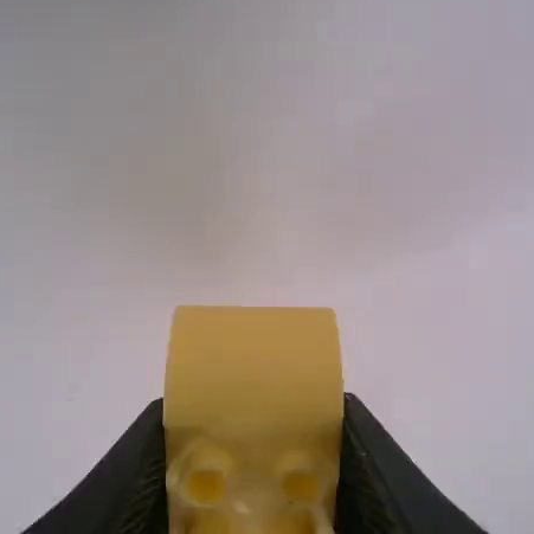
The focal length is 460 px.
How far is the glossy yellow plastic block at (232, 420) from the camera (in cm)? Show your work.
Actual span ~ 3.1 cm
Opposite edges: (163, 420), (341, 420)
Span in the image = 341 - 163 = 178 px
Distance = focal length * actual span / span in the image = 460 * 3.1 / 178 = 8.0 cm
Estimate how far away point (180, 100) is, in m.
0.125
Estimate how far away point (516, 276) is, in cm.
19.4
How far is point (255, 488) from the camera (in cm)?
7.7
